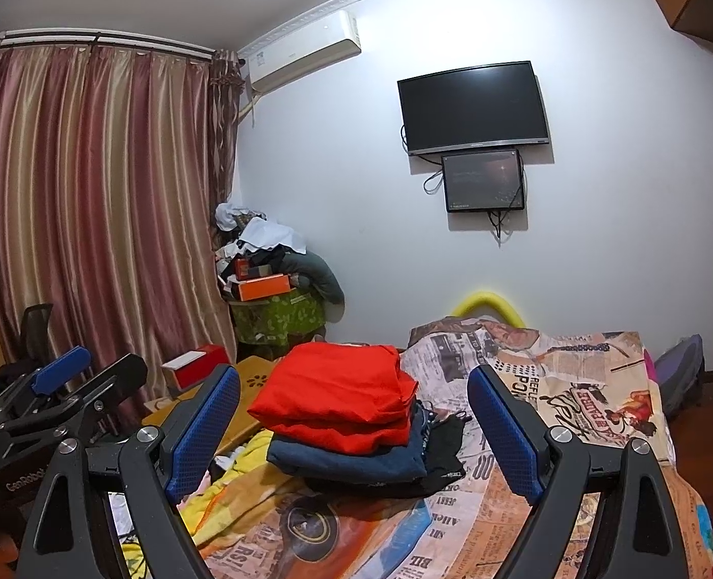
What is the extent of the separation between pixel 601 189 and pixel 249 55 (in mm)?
2473

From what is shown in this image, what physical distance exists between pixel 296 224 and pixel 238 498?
1755 mm

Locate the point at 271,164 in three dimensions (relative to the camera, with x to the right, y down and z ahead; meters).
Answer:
(-0.580, -0.860, 1.985)

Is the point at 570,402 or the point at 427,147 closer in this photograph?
the point at 570,402

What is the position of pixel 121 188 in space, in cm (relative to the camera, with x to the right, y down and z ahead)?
(-128.0, -54.6, 129.4)

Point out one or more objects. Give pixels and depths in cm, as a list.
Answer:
- folded red garment (336, 395): 47.1 cm
- folded dark blue garment (346, 458): 40.8 cm
- bed (590, 392): 59.1 cm
- crumpled yellow garment (229, 479): 49.3 cm

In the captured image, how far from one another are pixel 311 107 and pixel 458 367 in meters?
1.75

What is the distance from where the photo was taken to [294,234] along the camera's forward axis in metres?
1.77

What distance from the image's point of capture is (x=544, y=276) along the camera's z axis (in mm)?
1354

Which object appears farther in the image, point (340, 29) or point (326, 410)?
point (340, 29)

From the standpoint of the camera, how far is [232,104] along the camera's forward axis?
187.9 centimetres

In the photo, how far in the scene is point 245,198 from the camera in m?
2.17

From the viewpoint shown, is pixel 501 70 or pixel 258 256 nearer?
pixel 501 70

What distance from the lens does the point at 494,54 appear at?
3.775ft

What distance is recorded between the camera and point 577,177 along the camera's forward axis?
45.15 inches

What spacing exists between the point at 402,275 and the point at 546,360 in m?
1.07

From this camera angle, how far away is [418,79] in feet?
4.36

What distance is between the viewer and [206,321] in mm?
1737
